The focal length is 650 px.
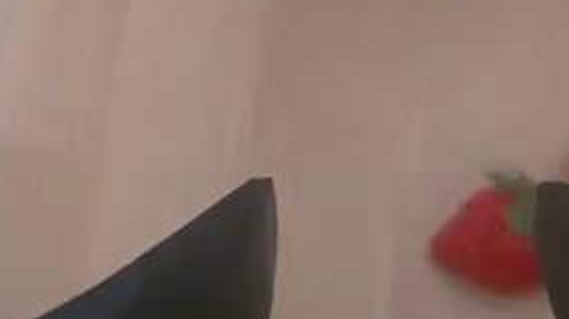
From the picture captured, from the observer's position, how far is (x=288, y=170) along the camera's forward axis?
214 millimetres

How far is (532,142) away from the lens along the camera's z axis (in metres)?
0.211

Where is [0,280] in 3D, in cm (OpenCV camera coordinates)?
(-8.7, 3.7, 21.0)

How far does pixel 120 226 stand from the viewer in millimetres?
213

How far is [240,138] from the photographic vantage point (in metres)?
0.219

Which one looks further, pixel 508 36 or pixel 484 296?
pixel 508 36

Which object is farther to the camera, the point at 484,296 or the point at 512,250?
the point at 484,296

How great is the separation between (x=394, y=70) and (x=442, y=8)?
0.031 meters

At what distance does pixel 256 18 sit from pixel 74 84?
2.64 inches

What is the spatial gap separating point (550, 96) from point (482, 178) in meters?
0.039

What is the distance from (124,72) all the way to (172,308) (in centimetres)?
17.5

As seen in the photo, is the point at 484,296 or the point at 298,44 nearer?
the point at 484,296

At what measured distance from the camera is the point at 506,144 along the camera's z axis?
0.211 m

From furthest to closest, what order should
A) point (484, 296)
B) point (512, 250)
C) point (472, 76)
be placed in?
point (472, 76)
point (484, 296)
point (512, 250)

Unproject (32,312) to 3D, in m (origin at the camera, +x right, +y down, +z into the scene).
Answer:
(-0.076, 0.046, 0.206)

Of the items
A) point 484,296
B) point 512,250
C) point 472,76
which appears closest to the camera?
point 512,250

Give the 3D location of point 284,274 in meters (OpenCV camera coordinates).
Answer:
(0.001, 0.035, 0.204)

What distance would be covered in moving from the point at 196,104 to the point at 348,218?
65 millimetres

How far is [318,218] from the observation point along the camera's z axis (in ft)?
0.685

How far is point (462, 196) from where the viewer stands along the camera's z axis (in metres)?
0.207

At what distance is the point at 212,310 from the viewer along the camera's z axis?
7.9 centimetres

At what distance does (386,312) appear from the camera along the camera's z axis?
19.8 cm
